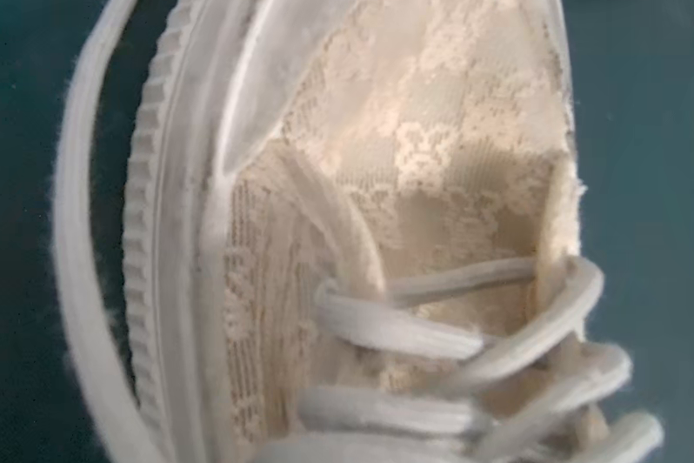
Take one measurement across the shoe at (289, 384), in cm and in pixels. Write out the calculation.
Actual span ≈ 8.5 cm
Edge pixels: (100, 437), (596, 299)
Apparent span = √((596 − 100)² + (437 − 299)²) = 515 px
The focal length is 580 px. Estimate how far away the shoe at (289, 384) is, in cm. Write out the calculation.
Distance from the camera = focal length × actual span ÷ apparent span = 580 × 8.5 ÷ 515 = 9.6 cm
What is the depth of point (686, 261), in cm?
20.0
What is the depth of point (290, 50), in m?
0.114
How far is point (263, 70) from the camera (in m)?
0.112
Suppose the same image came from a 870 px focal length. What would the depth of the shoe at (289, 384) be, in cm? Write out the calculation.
Distance from the camera = focal length × actual span ÷ apparent span = 870 × 8.5 ÷ 515 = 14.4 cm
